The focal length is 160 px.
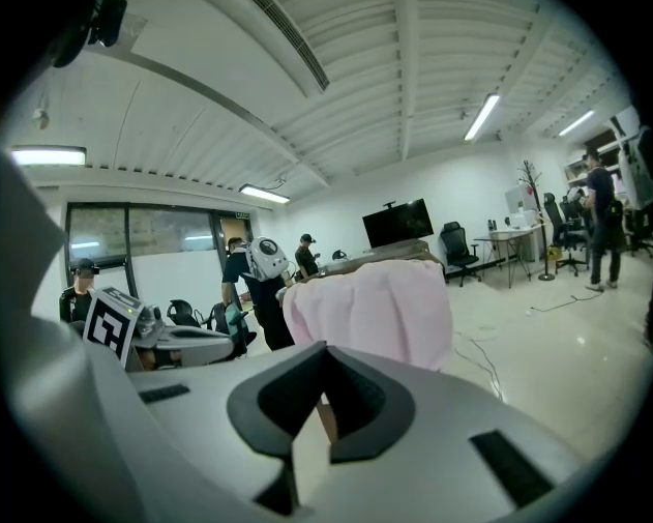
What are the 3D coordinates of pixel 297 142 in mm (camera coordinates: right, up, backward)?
(-438, 1794, -2001)

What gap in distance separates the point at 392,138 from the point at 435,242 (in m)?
2.173

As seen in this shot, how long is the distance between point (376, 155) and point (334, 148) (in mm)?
1026

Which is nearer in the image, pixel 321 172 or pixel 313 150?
pixel 313 150

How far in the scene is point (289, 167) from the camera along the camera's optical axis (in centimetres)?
254.4

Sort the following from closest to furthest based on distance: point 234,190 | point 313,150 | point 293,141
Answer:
point 293,141, point 313,150, point 234,190

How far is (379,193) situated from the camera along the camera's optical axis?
3.076 meters

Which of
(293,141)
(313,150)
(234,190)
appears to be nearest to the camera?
(293,141)

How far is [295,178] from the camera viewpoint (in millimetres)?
3004

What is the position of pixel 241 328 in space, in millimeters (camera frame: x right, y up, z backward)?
(-875, -695, -1430)

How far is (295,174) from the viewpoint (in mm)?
2845

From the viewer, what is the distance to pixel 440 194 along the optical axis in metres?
2.610

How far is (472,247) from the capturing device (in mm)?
2408

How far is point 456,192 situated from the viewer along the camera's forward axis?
2.467 m

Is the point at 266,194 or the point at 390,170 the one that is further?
the point at 390,170

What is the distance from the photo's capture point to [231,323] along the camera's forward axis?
1.358 meters

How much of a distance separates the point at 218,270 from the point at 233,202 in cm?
143.5

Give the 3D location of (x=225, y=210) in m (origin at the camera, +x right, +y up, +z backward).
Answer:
(-2.191, 1.094, -2.949)

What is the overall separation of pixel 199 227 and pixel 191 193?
0.715 metres

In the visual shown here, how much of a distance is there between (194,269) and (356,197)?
3522 millimetres

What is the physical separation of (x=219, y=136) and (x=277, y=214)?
2.537 m

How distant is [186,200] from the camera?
2071 millimetres

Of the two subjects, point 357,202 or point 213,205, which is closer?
point 213,205
